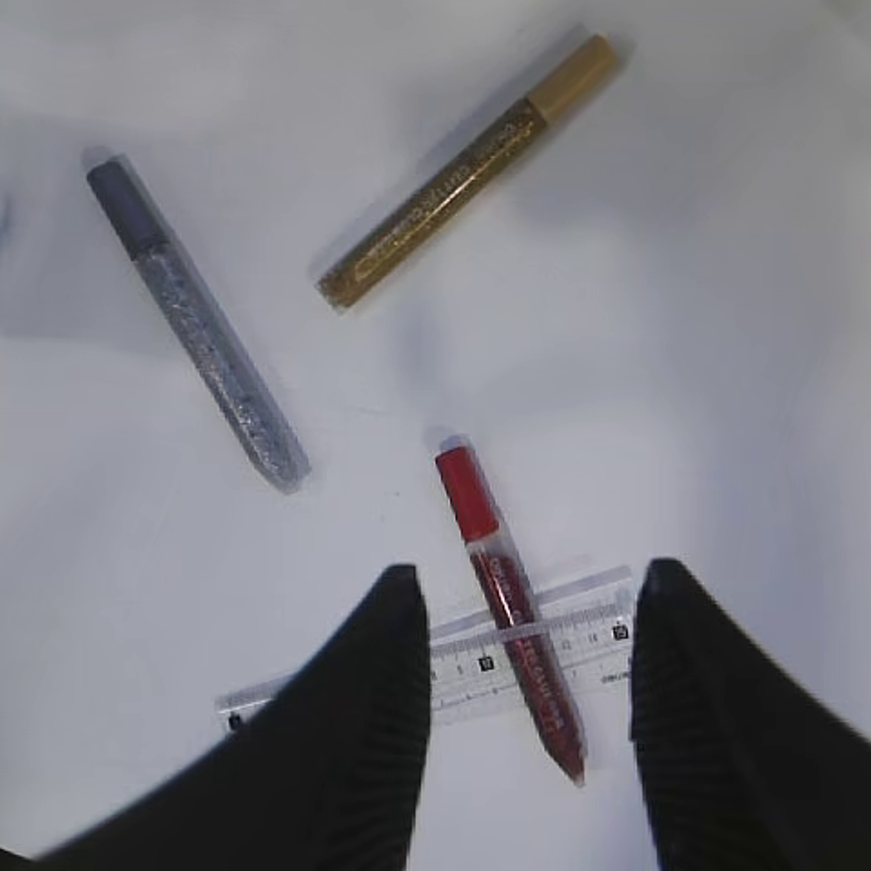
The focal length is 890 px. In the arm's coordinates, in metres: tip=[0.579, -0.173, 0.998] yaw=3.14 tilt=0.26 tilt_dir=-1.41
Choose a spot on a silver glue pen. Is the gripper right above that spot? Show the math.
Silver glue pen: pixel (205, 334)
Where the gripper would land: (539, 374)
Error right in the image ~ -0.118 m
Error up in the image ~ 0.016 m
Image right, in the arm's axes = (cos(yaw), sin(yaw)) = (cos(3.14), sin(3.14)) = (-1.000, 0.002)
Image up, in the arm's axes = (-sin(yaw), cos(yaw)) = (-0.002, -1.000)
Move = error right * image right + error up * image up = -0.118 * (-1.000, 0.002) + 0.016 * (-0.002, -1.000) = (0.118, -0.016) m
New position = tip + move = (0.579, -0.173) + (0.118, -0.016) = (0.697, -0.189) m
Length of the move = sqrt(0.118**2 + (-0.016)**2) = 0.119 m
Lined up (within 0.02 m)? 0.119 >= 0.02, so no
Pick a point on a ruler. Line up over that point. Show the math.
Ruler: pixel (588, 612)
Where the gripper would land: (539, 374)
Error right in the image ~ 0.017 m
Error up in the image ~ -0.085 m
Image right, in the arm's axes = (cos(yaw), sin(yaw)) = (cos(3.14), sin(3.14)) = (-1.000, 0.002)
Image up, in the arm's axes = (-sin(yaw), cos(yaw)) = (-0.002, -1.000)
Move = error right * image right + error up * image up = 0.017 * (-1.000, 0.002) + (-0.085) * (-0.002, -1.000) = (-0.017, 0.085) m
New position = tip + move = (0.579, -0.173) + (-0.017, 0.085) = (0.562, -0.088) m
Length of the move = sqrt((-0.017)**2 + 0.085**2) = 0.087 m
Already lined up (within 0.02 m)? 0.087 >= 0.02, so no
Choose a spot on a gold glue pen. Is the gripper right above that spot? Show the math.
Gold glue pen: pixel (585, 71)
Where the gripper would land: (539, 374)
Error right in the image ~ 0.016 m
Error up in the image ~ 0.104 m
Image right, in the arm's axes = (cos(yaw), sin(yaw)) = (cos(3.14), sin(3.14)) = (-1.000, 0.002)
Image up, in the arm's axes = (-sin(yaw), cos(yaw)) = (-0.002, -1.000)
Move = error right * image right + error up * image up = 0.016 * (-1.000, 0.002) + 0.104 * (-0.002, -1.000) = (-0.016, -0.104) m
New position = tip + move = (0.579, -0.173) + (-0.016, -0.104) = (0.563, -0.277) m
Length of the move = sqrt((-0.016)**2 + (-0.104)**2) = 0.105 m
Lined up (within 0.02 m)? 0.105 >= 0.02, so no
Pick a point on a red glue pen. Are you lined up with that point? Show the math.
Red glue pen: pixel (490, 552)
Where the gripper would land: (539, 374)
Error right in the image ~ -0.018 m
Error up in the image ~ -0.062 m
Image right, in the arm's axes = (cos(yaw), sin(yaw)) = (cos(3.14), sin(3.14)) = (-1.000, 0.002)
Image up, in the arm's axes = (-sin(yaw), cos(yaw)) = (-0.002, -1.000)
Move = error right * image right + error up * image up = -0.018 * (-1.000, 0.002) + (-0.062) * (-0.002, -1.000) = (0.018, 0.062) m
New position = tip + move = (0.579, -0.173) + (0.018, 0.062) = (0.597, -0.111) m
Length of the move = sqrt(0.018**2 + 0.062**2) = 0.065 m
Lined up (within 0.02 m)? 0.065 >= 0.02, so no
